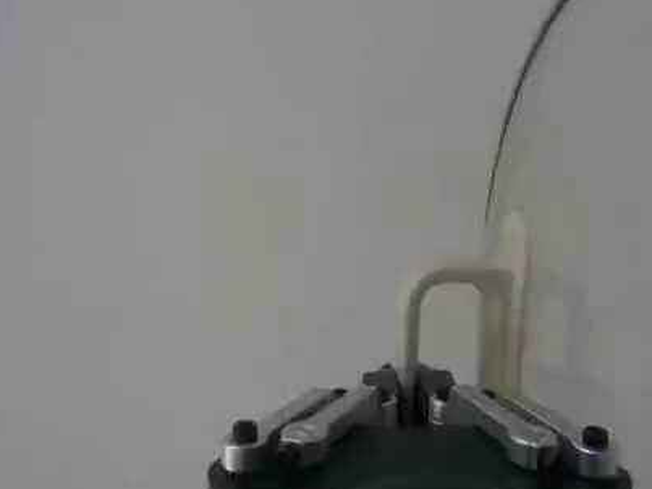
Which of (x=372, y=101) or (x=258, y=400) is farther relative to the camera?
(x=258, y=400)

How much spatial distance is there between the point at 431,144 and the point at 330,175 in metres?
0.104

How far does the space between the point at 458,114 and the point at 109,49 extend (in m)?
0.379

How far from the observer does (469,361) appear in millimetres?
512

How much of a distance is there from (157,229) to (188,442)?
0.772 feet

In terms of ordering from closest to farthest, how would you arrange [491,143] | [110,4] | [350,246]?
[491,143] → [350,246] → [110,4]

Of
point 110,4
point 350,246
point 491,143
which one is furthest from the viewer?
point 110,4

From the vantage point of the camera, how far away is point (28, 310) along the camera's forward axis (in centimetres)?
63.7

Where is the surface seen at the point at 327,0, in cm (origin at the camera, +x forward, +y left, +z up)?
(52.8, -0.3, 24.1)

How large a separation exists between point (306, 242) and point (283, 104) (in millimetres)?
141

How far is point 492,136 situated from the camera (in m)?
0.493

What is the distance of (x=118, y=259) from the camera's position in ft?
1.989

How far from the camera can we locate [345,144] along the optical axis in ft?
1.747

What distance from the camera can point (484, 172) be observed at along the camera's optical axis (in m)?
0.498

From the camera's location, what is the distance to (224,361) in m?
0.582

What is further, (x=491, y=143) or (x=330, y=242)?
(x=330, y=242)

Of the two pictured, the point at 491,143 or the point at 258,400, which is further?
the point at 258,400

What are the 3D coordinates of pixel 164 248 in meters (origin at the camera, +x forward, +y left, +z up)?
(0.592, 0.171, -0.004)

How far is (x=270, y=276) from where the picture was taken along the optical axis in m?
0.562

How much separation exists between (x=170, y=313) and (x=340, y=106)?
0.285 m

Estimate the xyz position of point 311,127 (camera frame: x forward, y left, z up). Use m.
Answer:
(0.540, 0.013, 0.118)

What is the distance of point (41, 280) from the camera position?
63.0 centimetres

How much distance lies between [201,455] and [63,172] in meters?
0.344
